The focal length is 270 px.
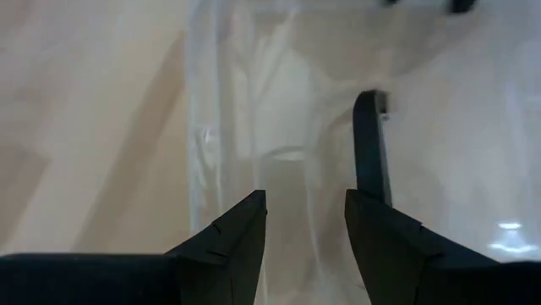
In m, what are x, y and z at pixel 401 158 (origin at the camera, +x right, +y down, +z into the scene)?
(0.071, 0.002, 0.149)

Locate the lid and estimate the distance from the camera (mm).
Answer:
[253, 101], 147 mm

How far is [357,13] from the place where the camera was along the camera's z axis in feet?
0.513

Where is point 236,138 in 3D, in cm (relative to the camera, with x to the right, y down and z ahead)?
(-1.9, -0.9, 14.5)

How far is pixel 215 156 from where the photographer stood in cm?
14.4

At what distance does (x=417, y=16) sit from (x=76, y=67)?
0.637 feet

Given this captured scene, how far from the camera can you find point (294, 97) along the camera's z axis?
5.84 inches

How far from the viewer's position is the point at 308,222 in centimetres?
14.2

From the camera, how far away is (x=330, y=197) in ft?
0.473

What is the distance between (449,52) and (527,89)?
0.050m

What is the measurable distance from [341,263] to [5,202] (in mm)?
174

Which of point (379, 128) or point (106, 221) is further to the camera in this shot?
point (106, 221)

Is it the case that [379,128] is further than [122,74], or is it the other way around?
[122,74]

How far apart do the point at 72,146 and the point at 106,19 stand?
2.82 inches

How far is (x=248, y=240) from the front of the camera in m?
0.073

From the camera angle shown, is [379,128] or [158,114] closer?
[379,128]

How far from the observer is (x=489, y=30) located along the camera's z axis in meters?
0.160

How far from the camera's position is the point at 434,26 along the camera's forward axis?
158 millimetres
